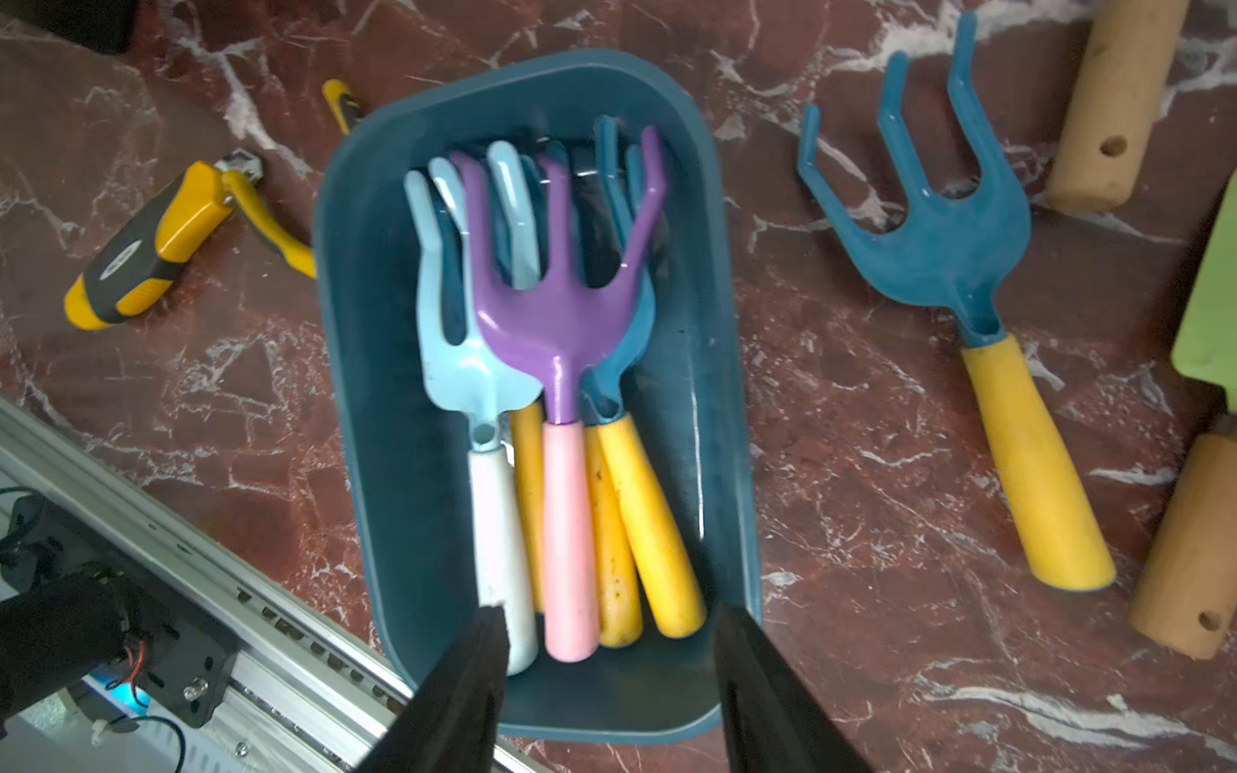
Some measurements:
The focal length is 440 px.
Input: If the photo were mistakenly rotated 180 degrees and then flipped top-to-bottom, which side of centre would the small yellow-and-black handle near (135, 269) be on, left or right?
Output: right
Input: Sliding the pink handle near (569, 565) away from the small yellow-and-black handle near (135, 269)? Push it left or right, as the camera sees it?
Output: right
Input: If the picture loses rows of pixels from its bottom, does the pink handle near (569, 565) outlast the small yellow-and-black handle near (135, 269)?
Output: no
